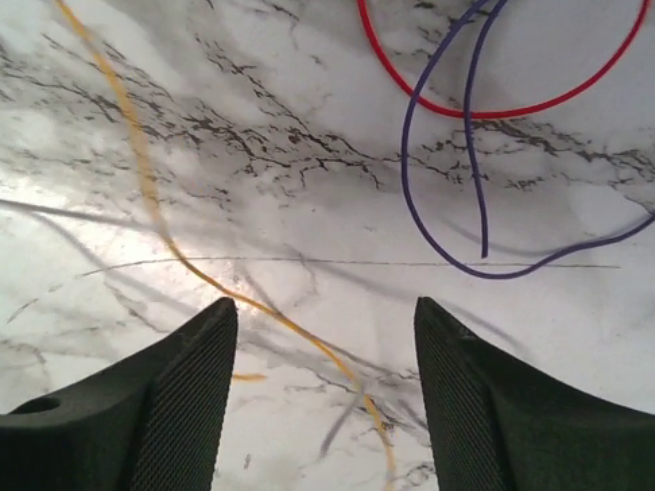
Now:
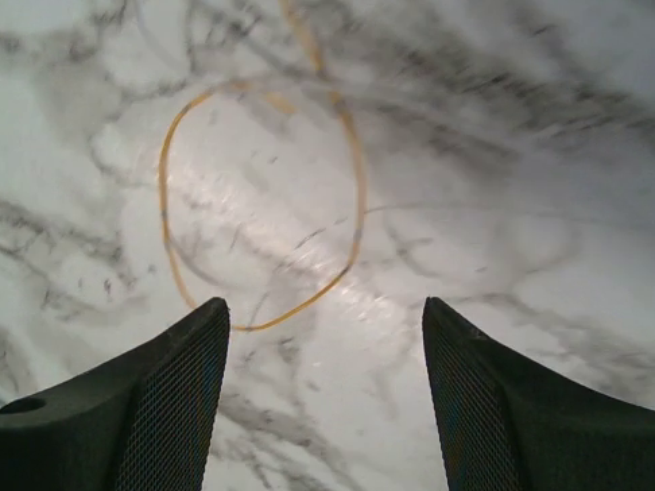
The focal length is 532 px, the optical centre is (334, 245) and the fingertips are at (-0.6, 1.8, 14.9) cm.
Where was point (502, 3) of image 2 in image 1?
[192, 38]
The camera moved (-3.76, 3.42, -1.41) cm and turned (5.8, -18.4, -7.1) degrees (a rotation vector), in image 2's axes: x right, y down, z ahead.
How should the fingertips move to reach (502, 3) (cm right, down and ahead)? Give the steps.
Same point in image 1: (192, 38)
Lens distortion: small
Without the rotation = (192, 38) rotated by (-5.8, 18.4, 7.1) degrees = (389, 98)
Disparity in x = 389 - 502 = -113 px
Pixels from centre = 389 - 334 = 55 px
Depth = (focal length * move right - pixels from centre * move ahead) / disparity = (532 * (-3.76) - 55 * (-1.41)) / (-113) = (-2000.32 - (-77.55)) / (-113) = -1922.77 / (-113) = 17.0 cm
Right of the camera = (x - centre x) * depth / focal length = (502 - 334) * 17.0 / 532 = 5.4 cm
Down from the camera = (y - centre y) * depth / focal length = (3 - 245) * 17.0 / 532 = -7.7 cm
From the fingertips = (right, down, depth) - fingertips = (5.4, -7.7, 17.0) - (-0.6, 1.8, 14.9) = (6.0, -9.5, 2.1) cm
Is that point where the fingertips would close? no
